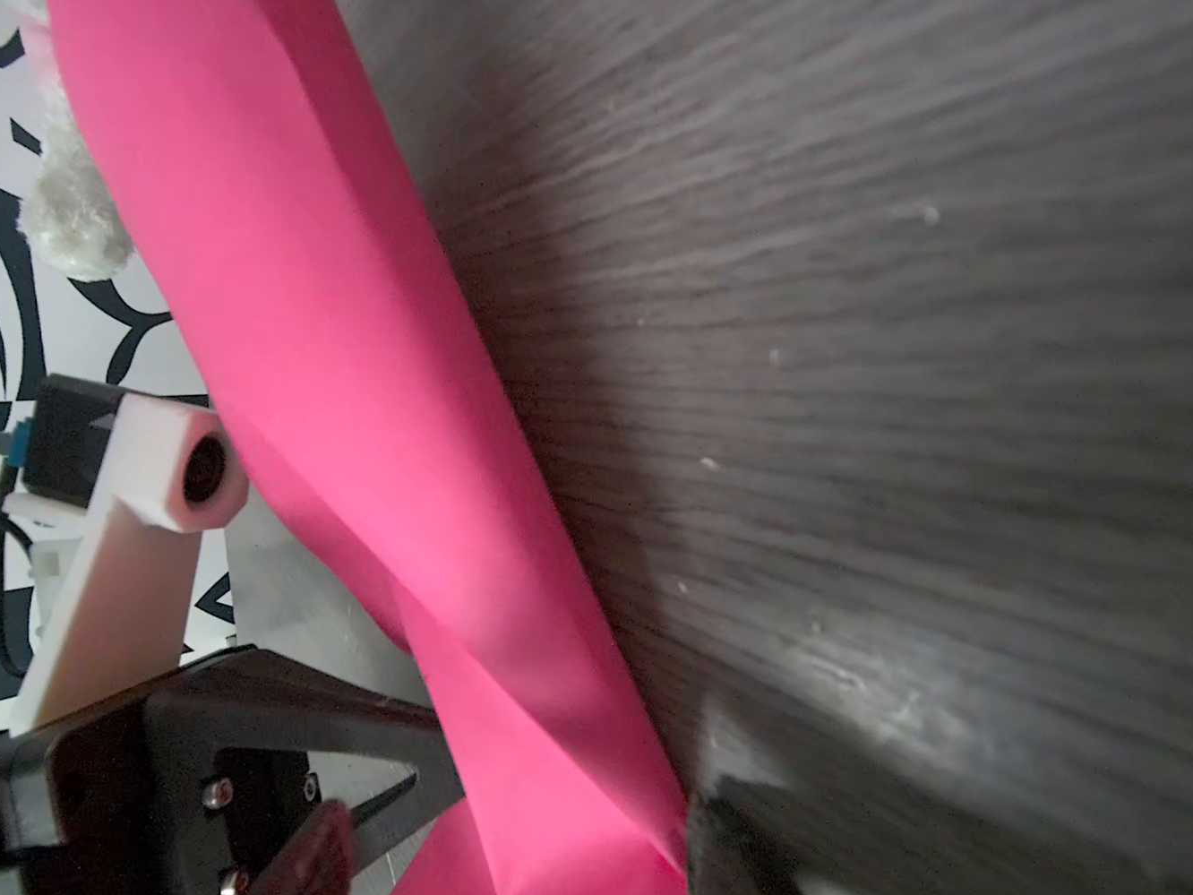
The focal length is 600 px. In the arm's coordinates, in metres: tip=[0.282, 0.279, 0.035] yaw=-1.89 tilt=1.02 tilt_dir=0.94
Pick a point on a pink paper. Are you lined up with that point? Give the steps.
Pink paper: pixel (349, 388)
Spot straight below the gripper: (616, 792)
Offset right in the picture ≈ -0.031 m
Offset up in the picture ≈ 0.063 m
Picture right, in the arm's axes = (cos(yaw), sin(yaw)) = (cos(-1.89), sin(-1.89)) = (-0.314, -0.949)
Picture up, in the arm's axes = (-sin(yaw), cos(yaw)) = (0.949, -0.314)
Move = offset right × picture right + offset up × picture up = -0.031 × (-0.314, -0.949) + 0.063 × (0.949, -0.314) = (0.070, 0.010) m
Goal = tip + move = (0.282, 0.279) + (0.070, 0.010) = (0.352, 0.289) m
Distance to move = √(0.070² + 0.010²) = 0.071 m
Lined up (within 0.02 m)? 0.071 ≥ 0.02, so no
